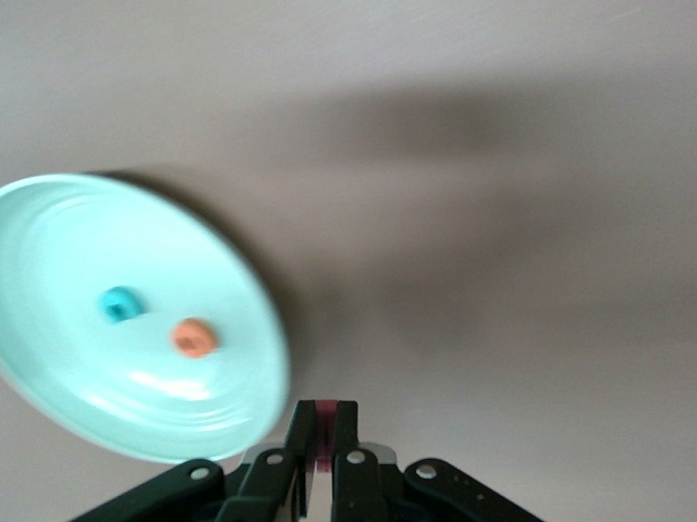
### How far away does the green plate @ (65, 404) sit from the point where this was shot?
28.0 cm

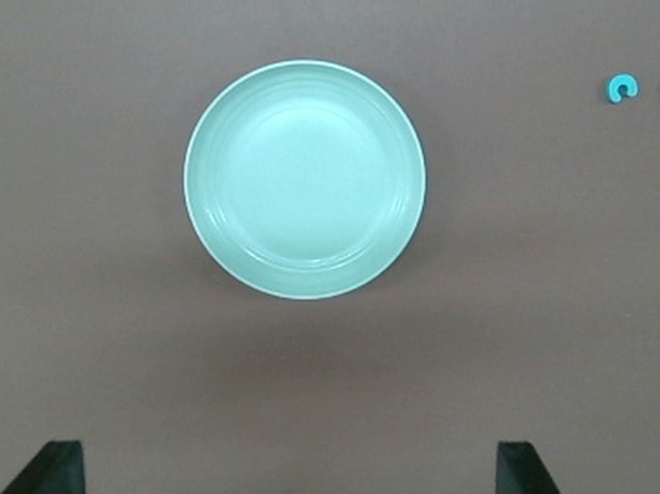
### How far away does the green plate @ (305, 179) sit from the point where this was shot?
58.8 cm

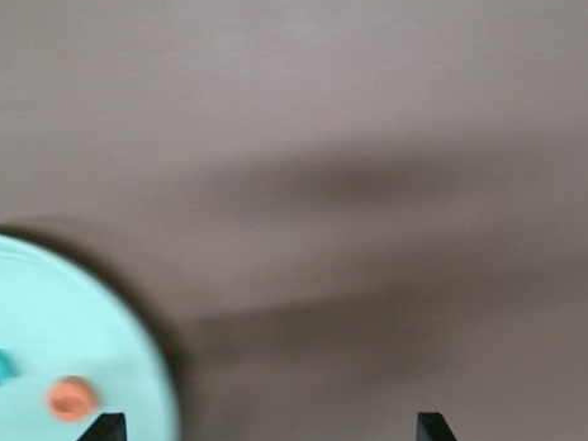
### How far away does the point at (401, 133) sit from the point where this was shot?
23.3 cm

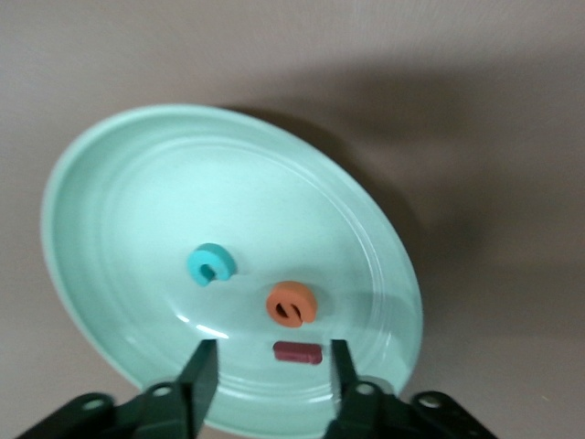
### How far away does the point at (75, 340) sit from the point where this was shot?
26.0 cm

